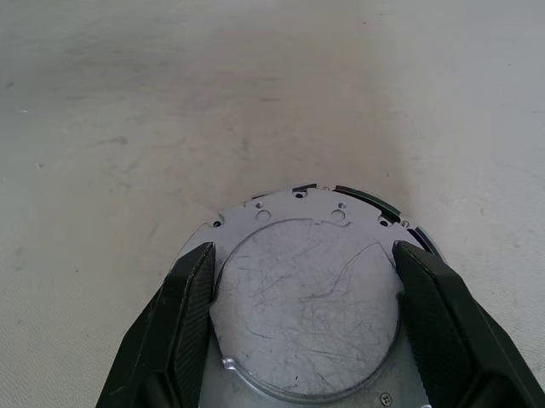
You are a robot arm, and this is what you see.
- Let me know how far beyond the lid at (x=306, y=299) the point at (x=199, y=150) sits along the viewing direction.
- ~87 millimetres
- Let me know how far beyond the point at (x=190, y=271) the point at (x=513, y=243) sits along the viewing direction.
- ~54 millimetres
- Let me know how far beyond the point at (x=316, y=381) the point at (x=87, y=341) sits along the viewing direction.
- ~40 millimetres
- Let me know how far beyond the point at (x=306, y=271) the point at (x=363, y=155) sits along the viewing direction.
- ~76 millimetres
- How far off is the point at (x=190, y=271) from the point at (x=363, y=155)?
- ~122 millimetres
